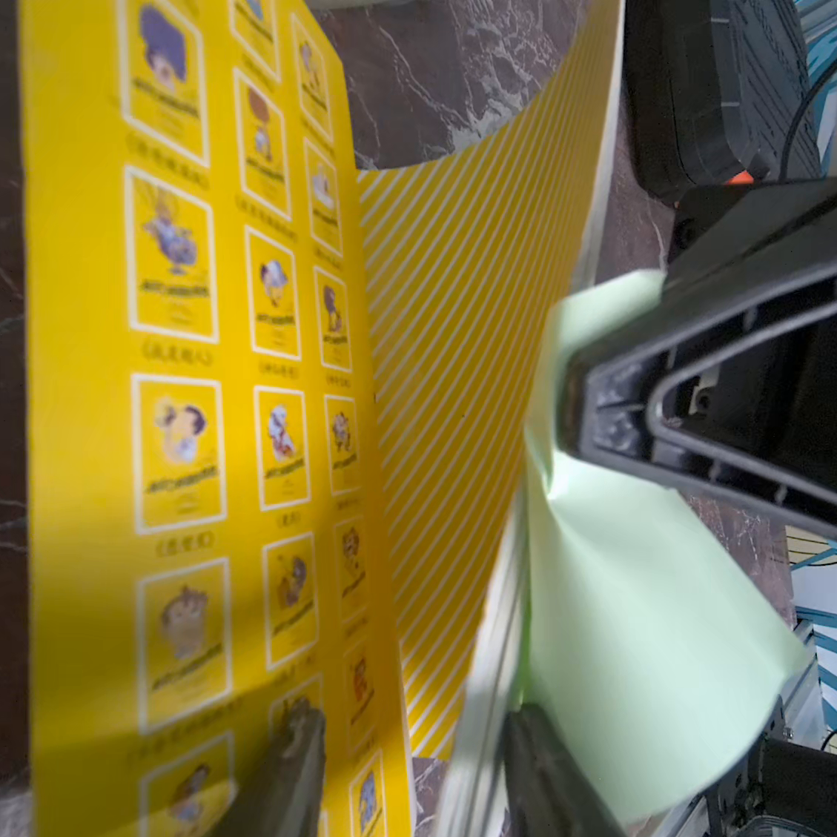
**Question:** How much do I need to move up or down, in my own frame, to center the gripper on the pale green sticky note, in cm?
**Answer:** 2.2cm up

**Question:** Relative to the hand, does the pale green sticky note fall on the left or right?
**Answer:** Right

**Question:** From the camera, how far is the pale green sticky note, in cm?
**Answer:** 8.2cm

